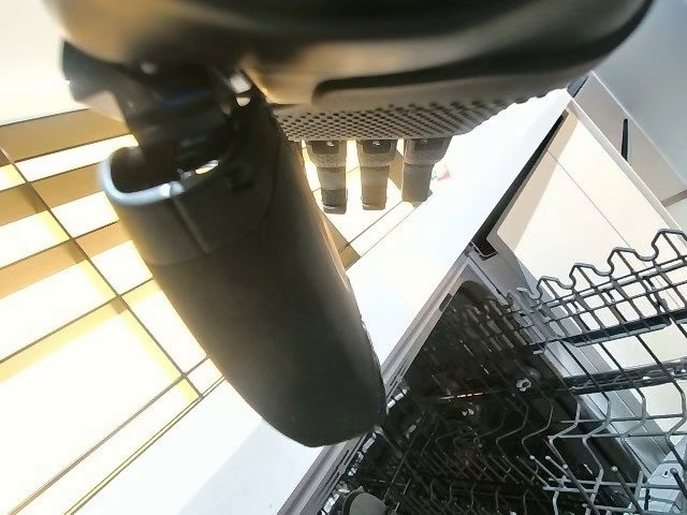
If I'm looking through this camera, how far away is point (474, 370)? Approximately 51.5 cm
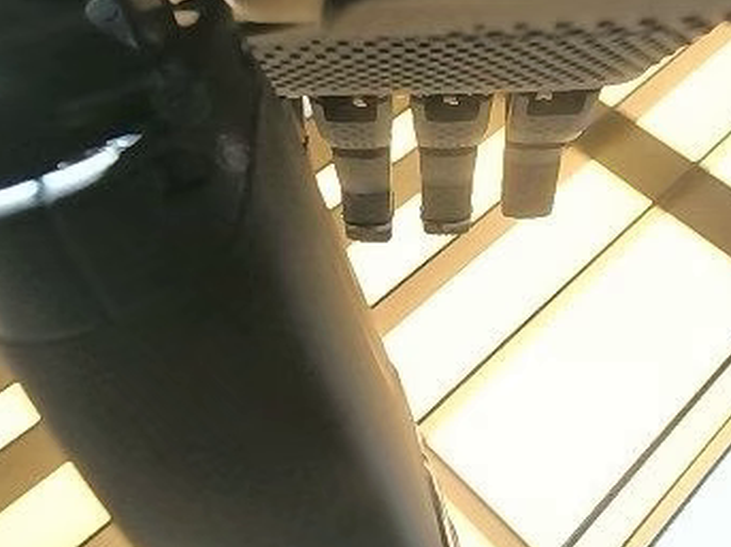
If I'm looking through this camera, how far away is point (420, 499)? Approximately 7.8 cm
